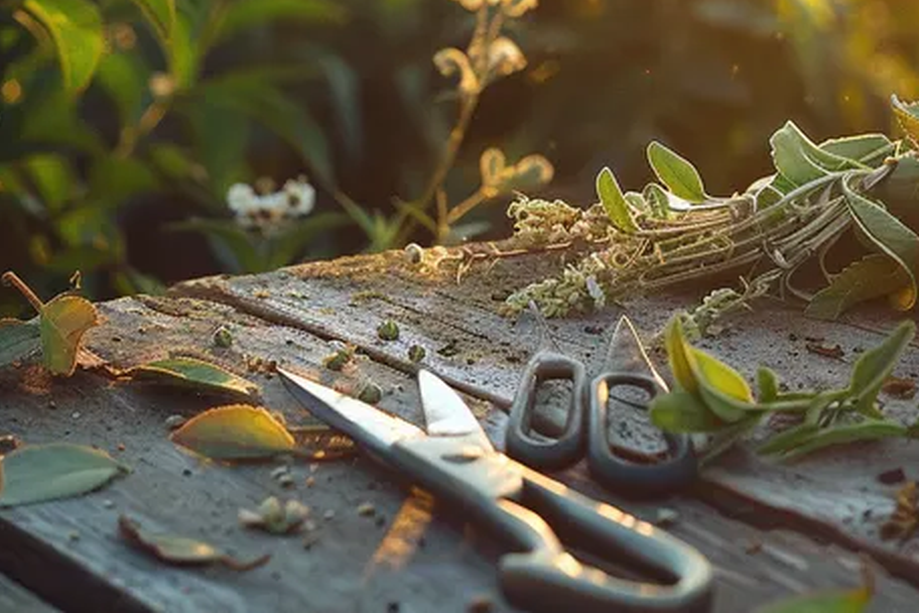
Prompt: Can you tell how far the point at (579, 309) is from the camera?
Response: 0.949 metres

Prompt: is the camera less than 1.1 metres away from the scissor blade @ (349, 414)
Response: yes

